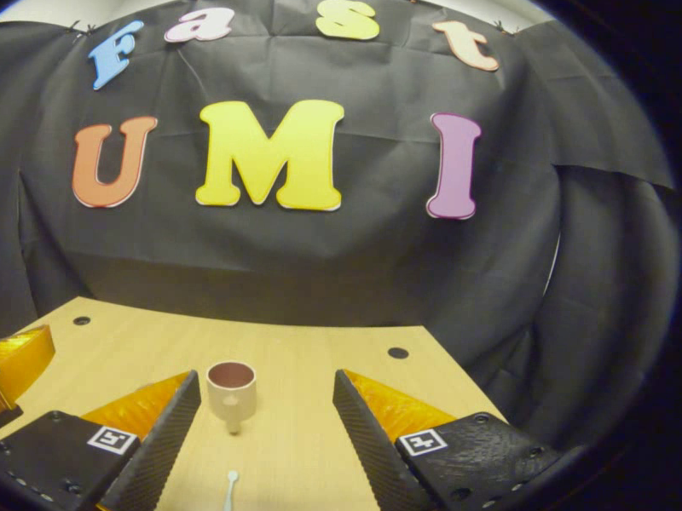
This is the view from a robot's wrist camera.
- Please report the distance between the lens and the point at 153,255. Use cm.
= 58.8
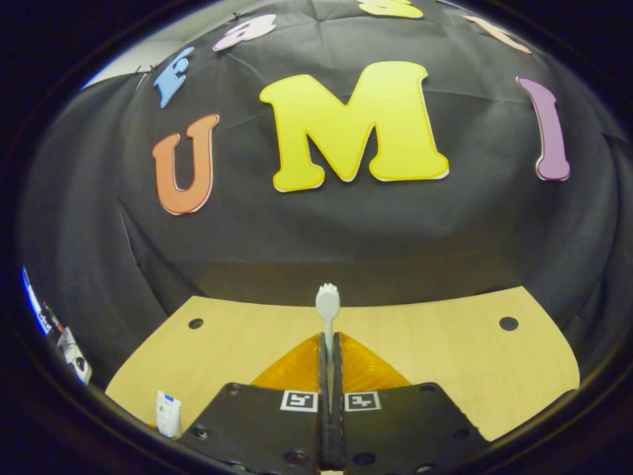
- Please report the distance between the lens and the point at 444,368. Use cm.
= 25.7
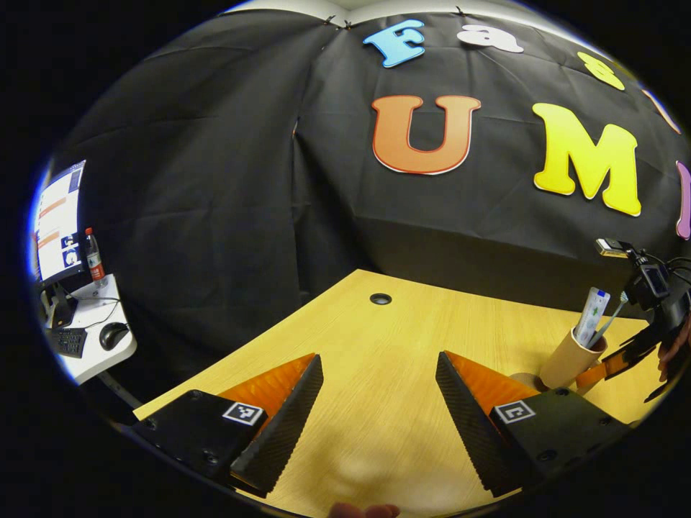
- Please report the distance between the lens and the point at 460,157. Use cm.
= 45.9
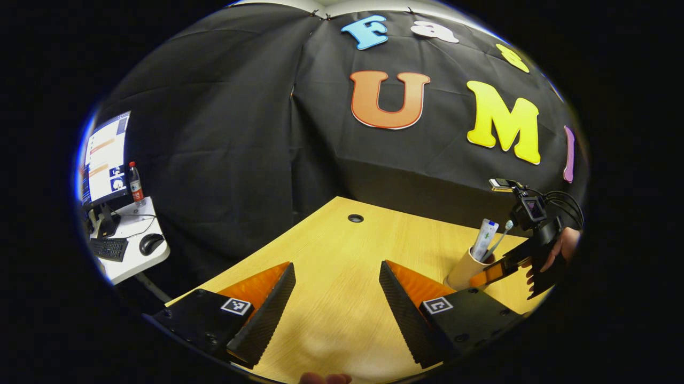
- Please report the distance between the lens and the point at 479,249. Use cm.
= 22.3
